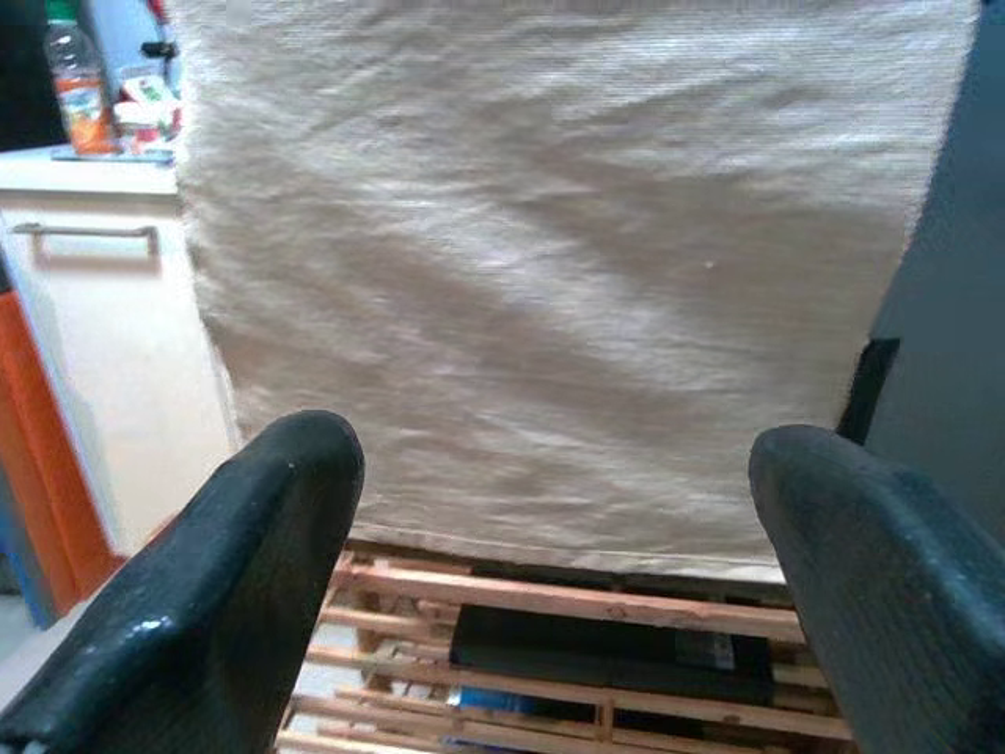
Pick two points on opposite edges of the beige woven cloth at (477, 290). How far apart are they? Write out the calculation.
True size ~ 34.1 cm
Edges: (198, 290), (883, 290)
Apparent size = 883 - 198 = 685 px
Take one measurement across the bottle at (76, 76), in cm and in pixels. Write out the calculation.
True size ~ 7.0 cm
Edges: (55, 82), (101, 71)
Apparent size = sqrt((101 - 55)**2 + (82 - 71)**2) = 47 px
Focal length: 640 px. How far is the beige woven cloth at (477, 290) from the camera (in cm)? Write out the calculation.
Distance from the camera = focal length * true size / apparent size = 640 * 34.1 / 685 = 31.9 cm
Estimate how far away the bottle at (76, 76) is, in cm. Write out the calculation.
Distance from the camera = focal length * true size / apparent size = 640 * 7.0 / 47 = 95.3 cm
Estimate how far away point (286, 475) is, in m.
0.075
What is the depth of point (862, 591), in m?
0.072
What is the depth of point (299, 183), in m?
0.306
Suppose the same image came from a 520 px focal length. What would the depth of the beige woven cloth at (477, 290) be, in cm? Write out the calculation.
Distance from the camera = focal length * true size / apparent size = 520 * 34.1 / 685 = 25.9 cm
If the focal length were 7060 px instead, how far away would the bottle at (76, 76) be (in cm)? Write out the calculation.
Distance from the camera = focal length * true size / apparent size = 7060 * 7.0 / 47 = 1051.5 cm
